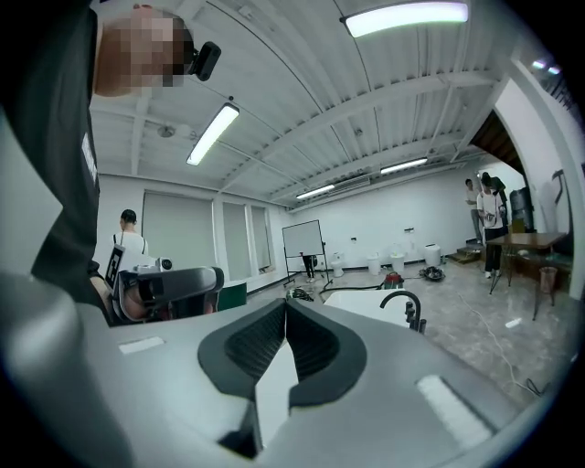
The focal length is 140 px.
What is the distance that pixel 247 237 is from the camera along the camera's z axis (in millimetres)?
4111

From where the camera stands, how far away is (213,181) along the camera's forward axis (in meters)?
2.982

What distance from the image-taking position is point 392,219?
3.839 meters

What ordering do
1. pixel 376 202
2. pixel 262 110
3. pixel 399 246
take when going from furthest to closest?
pixel 376 202, pixel 399 246, pixel 262 110

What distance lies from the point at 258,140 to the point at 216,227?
2277 mm

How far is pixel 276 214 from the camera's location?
17.167ft

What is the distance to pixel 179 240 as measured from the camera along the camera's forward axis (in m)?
2.604

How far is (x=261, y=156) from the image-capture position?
2346 mm

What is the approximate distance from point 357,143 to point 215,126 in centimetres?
257.5

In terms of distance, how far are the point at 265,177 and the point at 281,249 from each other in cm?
266.5

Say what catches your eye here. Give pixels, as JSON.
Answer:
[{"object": "faucet", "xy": [417, 313]}]

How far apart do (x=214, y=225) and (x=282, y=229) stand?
6.551 ft

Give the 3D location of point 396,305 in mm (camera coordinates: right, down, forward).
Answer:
(1017, 712, 1031)

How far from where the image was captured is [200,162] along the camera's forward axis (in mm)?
2271

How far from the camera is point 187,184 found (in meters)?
2.513

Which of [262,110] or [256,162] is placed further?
[256,162]

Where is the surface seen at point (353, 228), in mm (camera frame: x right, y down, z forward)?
(2227, -77, 4577)

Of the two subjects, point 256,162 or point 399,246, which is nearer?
point 256,162
